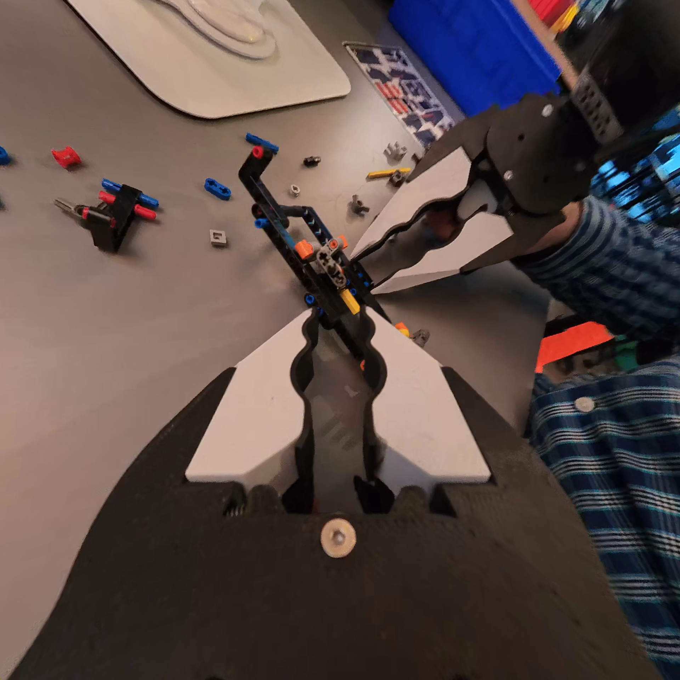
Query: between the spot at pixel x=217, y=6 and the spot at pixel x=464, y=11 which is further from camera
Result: The spot at pixel x=464, y=11.
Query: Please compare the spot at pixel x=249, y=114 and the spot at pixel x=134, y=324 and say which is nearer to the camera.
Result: The spot at pixel x=134, y=324.
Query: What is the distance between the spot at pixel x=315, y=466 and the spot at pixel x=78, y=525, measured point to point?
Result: Approx. 9.4 cm.
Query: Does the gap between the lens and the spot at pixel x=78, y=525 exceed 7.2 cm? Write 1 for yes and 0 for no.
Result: 1
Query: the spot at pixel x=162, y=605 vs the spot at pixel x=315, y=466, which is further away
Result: The spot at pixel x=315, y=466.
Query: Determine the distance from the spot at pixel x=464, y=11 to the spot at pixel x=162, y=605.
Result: Approx. 64.6 cm.
